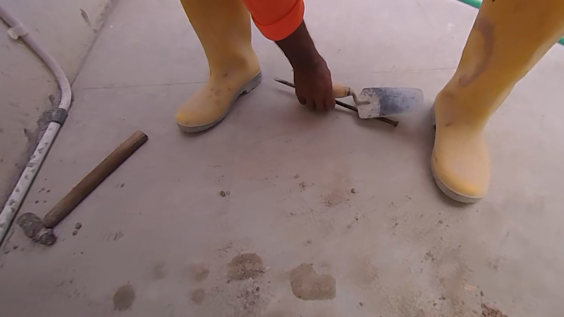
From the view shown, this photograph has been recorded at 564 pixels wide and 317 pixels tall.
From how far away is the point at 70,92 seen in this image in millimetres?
690

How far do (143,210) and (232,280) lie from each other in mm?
239

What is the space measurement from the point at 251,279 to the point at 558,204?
575mm

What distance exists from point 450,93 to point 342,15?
0.523 meters

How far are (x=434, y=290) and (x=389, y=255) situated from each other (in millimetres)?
80

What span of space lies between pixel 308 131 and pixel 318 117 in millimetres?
54

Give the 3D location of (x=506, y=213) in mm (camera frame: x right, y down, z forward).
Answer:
(411, 101, 458)

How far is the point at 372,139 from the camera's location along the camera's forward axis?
57.3 cm

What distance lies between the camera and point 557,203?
1.518 ft

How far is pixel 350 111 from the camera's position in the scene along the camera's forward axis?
24.02 inches

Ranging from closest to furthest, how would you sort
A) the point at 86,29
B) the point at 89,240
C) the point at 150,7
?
1. the point at 89,240
2. the point at 86,29
3. the point at 150,7

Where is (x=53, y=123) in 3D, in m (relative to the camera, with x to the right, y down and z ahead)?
(-0.585, -0.091, 0.642)

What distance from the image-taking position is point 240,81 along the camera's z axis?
0.600 meters

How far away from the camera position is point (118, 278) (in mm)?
447

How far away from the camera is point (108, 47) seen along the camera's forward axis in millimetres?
817

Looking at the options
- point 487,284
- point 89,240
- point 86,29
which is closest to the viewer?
point 487,284

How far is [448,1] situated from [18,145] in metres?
1.327

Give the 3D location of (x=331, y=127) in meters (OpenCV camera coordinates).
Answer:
(0.118, -0.073, 0.598)

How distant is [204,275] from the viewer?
1.438 feet

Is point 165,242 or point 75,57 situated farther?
point 75,57

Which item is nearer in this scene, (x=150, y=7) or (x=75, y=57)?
(x=75, y=57)

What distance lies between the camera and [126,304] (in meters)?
0.422

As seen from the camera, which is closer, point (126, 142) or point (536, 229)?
point (536, 229)
